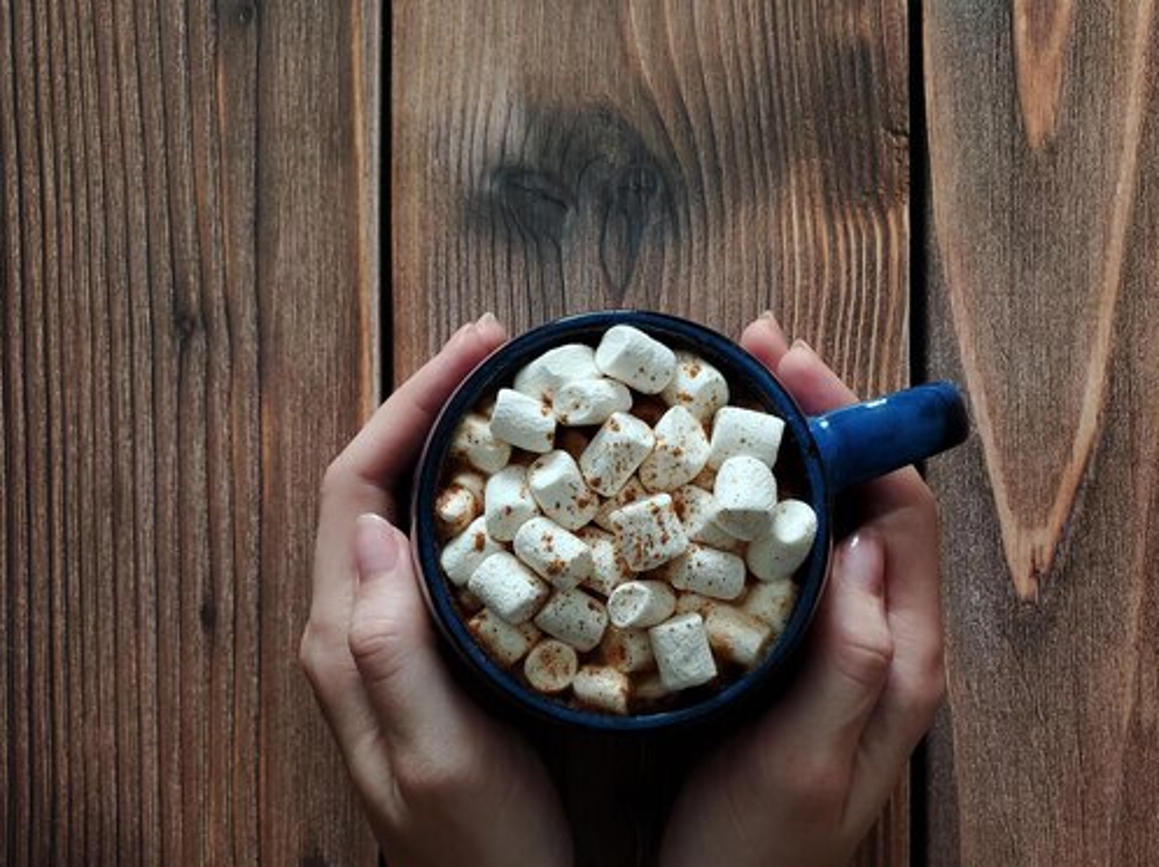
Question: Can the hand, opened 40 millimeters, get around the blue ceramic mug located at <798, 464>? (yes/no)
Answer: no

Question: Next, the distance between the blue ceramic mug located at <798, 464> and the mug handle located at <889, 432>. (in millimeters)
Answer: About 20 millimeters, straight-line.

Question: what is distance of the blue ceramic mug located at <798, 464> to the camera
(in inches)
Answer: The blue ceramic mug located at <798, 464> sits about 17.4 inches away.

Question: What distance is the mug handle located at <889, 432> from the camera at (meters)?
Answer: Roughly 0.448 meters from the viewpoint.

